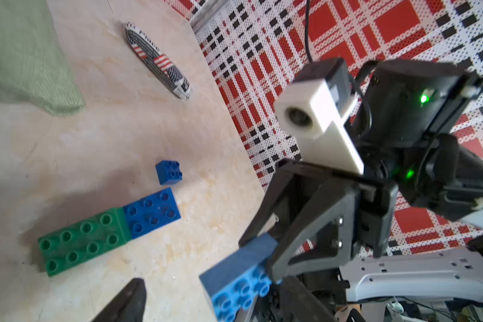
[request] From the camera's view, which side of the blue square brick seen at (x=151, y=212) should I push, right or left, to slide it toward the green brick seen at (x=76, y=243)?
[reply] right
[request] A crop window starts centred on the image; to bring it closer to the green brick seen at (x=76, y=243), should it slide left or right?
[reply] left
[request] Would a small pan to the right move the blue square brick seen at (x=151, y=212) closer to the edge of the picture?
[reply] yes
